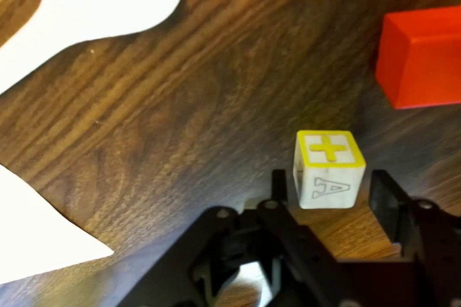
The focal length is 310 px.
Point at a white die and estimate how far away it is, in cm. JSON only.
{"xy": [329, 170], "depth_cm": 14.0}
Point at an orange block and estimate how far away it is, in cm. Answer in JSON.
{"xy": [443, 63], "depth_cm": 11.2}
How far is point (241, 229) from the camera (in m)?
0.116
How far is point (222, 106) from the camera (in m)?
0.153
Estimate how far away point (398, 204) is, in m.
0.132
